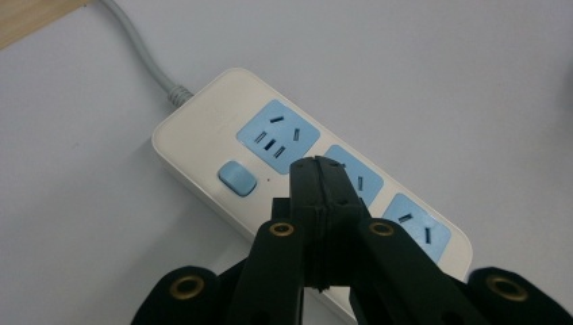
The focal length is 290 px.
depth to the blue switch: 14.3 cm.
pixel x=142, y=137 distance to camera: 17.6 cm.
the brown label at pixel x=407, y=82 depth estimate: Not in the image.
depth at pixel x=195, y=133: 15.0 cm.
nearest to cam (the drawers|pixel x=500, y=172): No drawers in this image.
